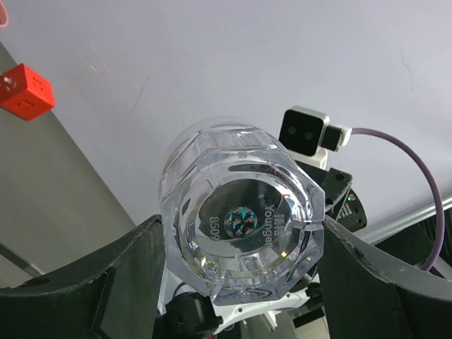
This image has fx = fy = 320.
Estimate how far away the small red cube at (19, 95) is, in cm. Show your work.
True span ≈ 8.5 cm
Opposite edges: (0, 106), (46, 80)
Apparent span = sqrt((46 - 0)^2 + (106 - 80)^2) = 53 px
Depth = focal length * true span / apparent span = 320 * 8.5 / 53 = 51.3 cm
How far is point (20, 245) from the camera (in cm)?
42.5
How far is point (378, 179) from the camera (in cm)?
82.6
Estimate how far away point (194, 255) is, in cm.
12.4
